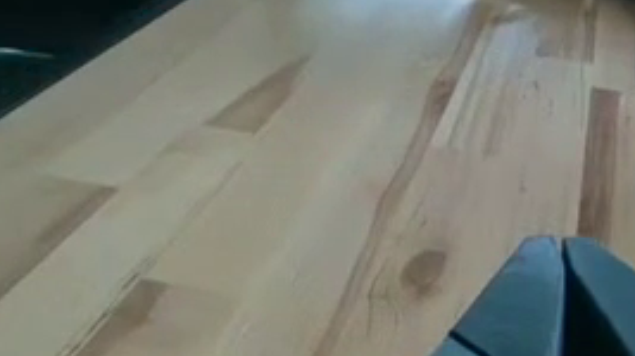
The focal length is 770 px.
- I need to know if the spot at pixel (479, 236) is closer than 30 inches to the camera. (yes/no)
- Yes.
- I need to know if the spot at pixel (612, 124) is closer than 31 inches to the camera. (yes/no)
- Yes.
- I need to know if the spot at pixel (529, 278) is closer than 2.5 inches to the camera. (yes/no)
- No.
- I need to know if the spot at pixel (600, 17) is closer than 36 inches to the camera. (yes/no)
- Yes.
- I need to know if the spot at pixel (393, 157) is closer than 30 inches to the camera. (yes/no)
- Yes.
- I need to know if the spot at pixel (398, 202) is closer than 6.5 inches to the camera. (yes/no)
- No.
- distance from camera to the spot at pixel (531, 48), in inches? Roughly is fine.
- About 22 inches.
